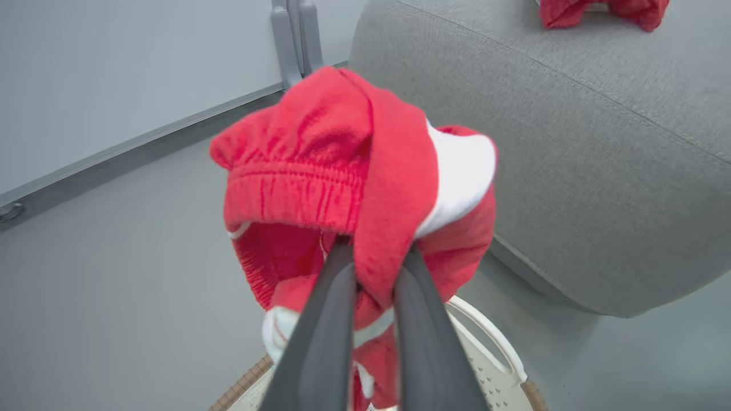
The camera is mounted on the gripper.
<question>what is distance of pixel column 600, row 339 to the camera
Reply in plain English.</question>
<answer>Measured from the camera, pixel column 600, row 339 is 43.7cm away.</answer>
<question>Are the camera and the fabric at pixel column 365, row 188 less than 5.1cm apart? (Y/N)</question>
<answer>N.</answer>
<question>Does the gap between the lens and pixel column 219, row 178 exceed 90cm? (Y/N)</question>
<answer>N.</answer>
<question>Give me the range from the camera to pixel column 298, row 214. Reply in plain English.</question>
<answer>The camera's distance to pixel column 298, row 214 comes out to 7.8cm.</answer>
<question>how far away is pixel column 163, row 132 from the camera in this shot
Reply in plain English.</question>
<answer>From where the picture was taken, pixel column 163, row 132 is about 55.1cm away.</answer>
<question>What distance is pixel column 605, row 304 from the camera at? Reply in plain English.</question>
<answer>From where the picture was taken, pixel column 605, row 304 is about 33.4cm away.</answer>
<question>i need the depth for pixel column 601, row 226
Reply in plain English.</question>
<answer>Pixel column 601, row 226 has a depth from the camera of 28.5cm.</answer>
